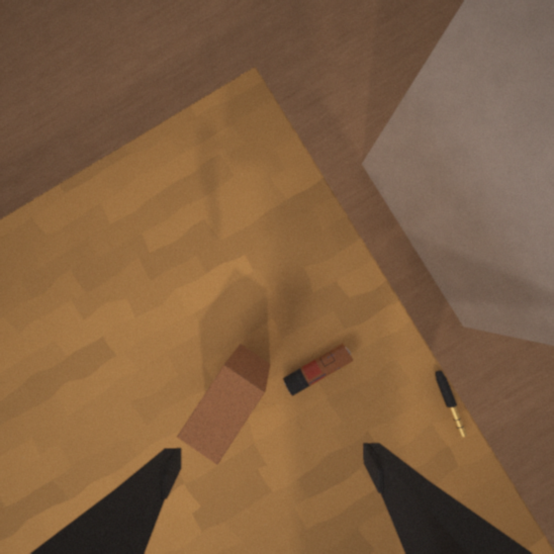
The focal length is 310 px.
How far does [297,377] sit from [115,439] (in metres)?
0.188

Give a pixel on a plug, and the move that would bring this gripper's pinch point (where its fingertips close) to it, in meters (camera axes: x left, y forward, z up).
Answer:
(450, 401), offset (-0.162, 0.132, -0.026)

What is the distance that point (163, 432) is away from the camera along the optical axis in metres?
0.298

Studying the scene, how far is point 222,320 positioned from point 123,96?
107.7cm

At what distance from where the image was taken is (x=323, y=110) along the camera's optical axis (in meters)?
1.015

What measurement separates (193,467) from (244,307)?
0.161m

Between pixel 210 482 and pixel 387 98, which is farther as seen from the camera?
pixel 387 98

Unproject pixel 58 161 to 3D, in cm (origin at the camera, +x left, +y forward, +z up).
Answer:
(72.5, 102.7, 38.3)

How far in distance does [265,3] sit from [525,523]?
139.1cm

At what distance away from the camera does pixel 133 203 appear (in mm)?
307

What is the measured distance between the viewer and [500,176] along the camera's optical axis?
21.33 inches

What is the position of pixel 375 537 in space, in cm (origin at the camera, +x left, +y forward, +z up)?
(-9.2, 29.0, -24.5)

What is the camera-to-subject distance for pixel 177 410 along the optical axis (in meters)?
0.298

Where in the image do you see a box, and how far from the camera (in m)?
(227, 405), 0.217 m

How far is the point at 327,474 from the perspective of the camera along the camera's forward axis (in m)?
0.293

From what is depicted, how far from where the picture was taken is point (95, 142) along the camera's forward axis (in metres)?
1.027

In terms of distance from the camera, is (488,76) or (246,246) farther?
(488,76)

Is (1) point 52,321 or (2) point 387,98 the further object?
(2) point 387,98

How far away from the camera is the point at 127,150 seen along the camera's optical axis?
1.013 ft

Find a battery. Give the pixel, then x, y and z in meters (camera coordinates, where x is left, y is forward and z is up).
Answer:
(318, 369), at (-0.037, 0.279, -0.084)
